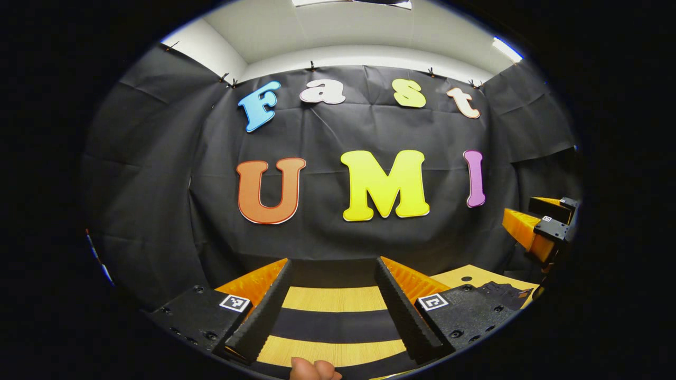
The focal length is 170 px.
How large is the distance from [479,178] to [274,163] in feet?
2.786

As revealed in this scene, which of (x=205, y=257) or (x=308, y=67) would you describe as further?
(x=308, y=67)

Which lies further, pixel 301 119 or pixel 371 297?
pixel 301 119

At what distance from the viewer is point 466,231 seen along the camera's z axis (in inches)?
20.58

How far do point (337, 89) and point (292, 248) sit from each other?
0.761 m

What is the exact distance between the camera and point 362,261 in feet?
1.736

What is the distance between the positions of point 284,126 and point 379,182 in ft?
1.463

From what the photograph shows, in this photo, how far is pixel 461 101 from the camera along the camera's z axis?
0.599 m

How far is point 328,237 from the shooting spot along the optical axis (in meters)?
0.541

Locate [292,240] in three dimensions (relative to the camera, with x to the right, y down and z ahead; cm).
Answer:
(-14.8, 18.8, 54.4)

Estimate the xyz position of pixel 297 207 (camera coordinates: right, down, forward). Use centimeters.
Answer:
(-13.4, 5.8, 56.4)

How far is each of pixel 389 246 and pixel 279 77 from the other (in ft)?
3.259

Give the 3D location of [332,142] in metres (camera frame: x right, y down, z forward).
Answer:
(-0.013, -0.210, 0.600)

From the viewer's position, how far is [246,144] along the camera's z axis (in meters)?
0.612

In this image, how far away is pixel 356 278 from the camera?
0.537 meters

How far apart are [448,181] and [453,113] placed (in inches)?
17.03

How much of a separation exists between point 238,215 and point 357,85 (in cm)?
81.4

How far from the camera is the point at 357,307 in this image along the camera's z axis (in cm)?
43.3

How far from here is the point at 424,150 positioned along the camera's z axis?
585mm

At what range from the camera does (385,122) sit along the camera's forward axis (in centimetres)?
60.3
